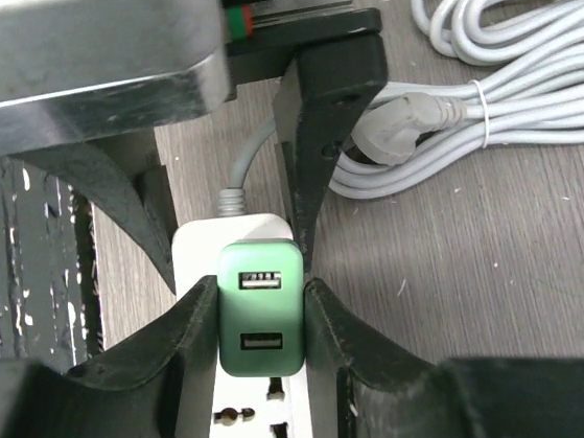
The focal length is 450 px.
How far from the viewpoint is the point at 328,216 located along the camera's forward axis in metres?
0.257

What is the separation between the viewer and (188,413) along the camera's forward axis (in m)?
0.086

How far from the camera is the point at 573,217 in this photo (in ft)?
0.802

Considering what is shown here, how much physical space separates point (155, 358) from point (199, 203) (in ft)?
0.630

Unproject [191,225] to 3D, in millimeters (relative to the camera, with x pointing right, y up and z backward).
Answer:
(-39, -3, -175)

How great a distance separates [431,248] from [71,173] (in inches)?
7.39

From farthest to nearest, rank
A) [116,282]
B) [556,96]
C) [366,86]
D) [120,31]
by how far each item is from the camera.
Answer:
1. [116,282]
2. [556,96]
3. [366,86]
4. [120,31]

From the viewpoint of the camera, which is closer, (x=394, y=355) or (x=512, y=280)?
(x=394, y=355)

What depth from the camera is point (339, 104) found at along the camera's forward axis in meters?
0.122

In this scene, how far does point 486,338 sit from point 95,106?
0.234 metres

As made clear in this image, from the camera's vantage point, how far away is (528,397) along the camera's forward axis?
32 millimetres

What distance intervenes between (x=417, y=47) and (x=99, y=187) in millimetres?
205

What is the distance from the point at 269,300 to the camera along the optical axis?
13.2 centimetres

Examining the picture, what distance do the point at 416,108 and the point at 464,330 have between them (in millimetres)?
119

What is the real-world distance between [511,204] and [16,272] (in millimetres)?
294

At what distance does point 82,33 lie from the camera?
5.1 centimetres

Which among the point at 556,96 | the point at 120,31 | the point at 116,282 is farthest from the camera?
the point at 116,282

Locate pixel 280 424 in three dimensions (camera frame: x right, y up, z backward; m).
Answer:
(-0.005, -0.080, -0.173)

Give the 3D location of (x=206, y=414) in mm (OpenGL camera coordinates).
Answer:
(-21, -48, -108)

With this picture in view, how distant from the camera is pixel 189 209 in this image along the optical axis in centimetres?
26.6

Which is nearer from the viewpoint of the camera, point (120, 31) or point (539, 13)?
point (120, 31)

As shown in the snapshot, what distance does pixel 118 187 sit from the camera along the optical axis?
0.464 feet
